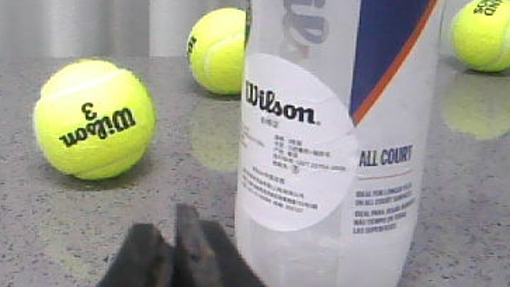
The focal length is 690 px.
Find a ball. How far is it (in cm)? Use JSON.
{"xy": [93, 114], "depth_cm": 36.4}
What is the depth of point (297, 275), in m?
0.271
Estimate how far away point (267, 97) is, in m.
0.257
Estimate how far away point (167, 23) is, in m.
0.663
